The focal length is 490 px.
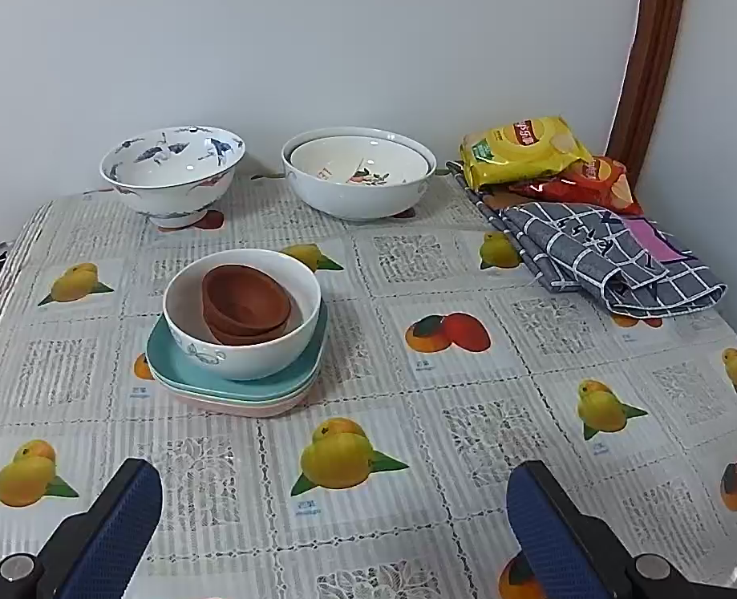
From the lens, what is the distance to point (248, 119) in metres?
0.65

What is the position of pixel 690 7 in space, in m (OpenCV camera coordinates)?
(0.550, -0.501, 0.593)

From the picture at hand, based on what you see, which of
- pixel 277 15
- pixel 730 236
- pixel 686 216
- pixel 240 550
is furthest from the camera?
pixel 686 216

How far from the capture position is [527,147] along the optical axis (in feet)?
2.13

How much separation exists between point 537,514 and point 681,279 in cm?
57.7

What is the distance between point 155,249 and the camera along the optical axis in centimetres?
52.4

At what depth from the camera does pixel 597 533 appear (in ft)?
0.27

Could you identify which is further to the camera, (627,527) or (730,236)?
(730,236)

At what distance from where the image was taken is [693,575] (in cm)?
28.2

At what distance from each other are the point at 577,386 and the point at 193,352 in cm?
33.8

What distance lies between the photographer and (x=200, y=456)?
33.5 centimetres

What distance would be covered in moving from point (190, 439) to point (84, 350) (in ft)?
0.49

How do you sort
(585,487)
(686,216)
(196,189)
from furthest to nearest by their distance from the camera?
(686,216) → (196,189) → (585,487)

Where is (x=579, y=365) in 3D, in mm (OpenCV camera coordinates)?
(209, 62, 453)

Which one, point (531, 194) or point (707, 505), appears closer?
point (707, 505)

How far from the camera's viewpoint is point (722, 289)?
520 mm

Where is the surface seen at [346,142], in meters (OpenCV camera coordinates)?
(-0.030, -0.223, 0.675)

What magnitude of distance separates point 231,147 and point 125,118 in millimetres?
168

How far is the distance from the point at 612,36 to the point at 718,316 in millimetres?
499

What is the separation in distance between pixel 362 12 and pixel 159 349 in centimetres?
51.5

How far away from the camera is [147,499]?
0.10 meters

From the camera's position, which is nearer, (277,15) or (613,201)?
(277,15)

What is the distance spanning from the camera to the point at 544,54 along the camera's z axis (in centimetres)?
69.6
